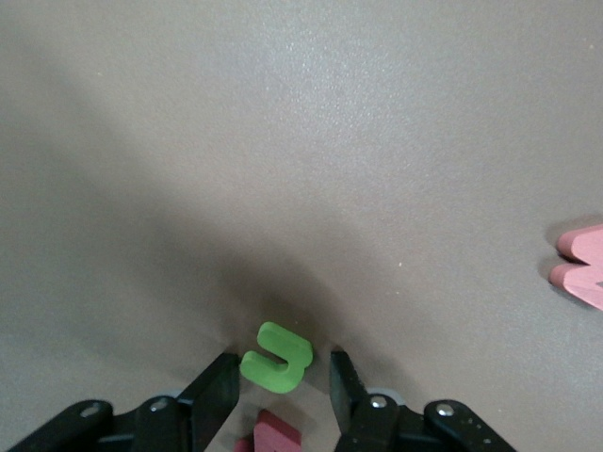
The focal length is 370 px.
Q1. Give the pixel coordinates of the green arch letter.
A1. column 293, row 363

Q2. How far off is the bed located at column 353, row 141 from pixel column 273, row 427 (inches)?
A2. can't see any bed

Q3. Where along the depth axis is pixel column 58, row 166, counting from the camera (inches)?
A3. 5.5

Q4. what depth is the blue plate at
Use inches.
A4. no blue plate in this image

